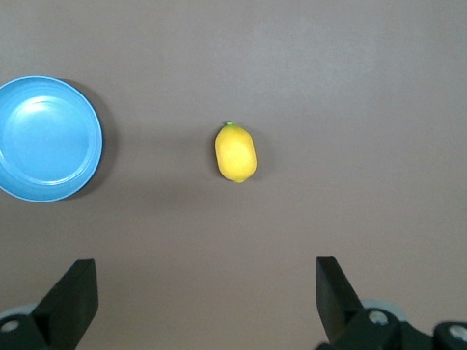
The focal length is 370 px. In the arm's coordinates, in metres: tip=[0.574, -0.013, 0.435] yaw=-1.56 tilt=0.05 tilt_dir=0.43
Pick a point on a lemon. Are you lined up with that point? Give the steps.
Lemon: at (234, 149)
Spot straight below the gripper: (226, 148)
Error right in the image ≈ 0.012 m
Error up in the image ≈ -0.001 m
Image right, in the arm's axes = (cos(yaw), sin(yaw)) = (cos(-1.56), sin(-1.56)) = (0.011, -1.000)
Image up, in the arm's axes = (-sin(yaw), cos(yaw)) = (1.000, 0.011)
Move = error right * image right + error up * image up = 0.012 * (0.011, -1.000) + (-0.001) * (1.000, 0.011) = (-0.001, -0.012) m
New position = tip + move = (0.574, -0.013) + (-0.001, -0.012) = (0.573, -0.025) m
Length of the move = sqrt((-0.001)^2 + (-0.012)^2) = 0.012 m
Lined up (within 0.02 m)? 0.012 < 0.02, so yes
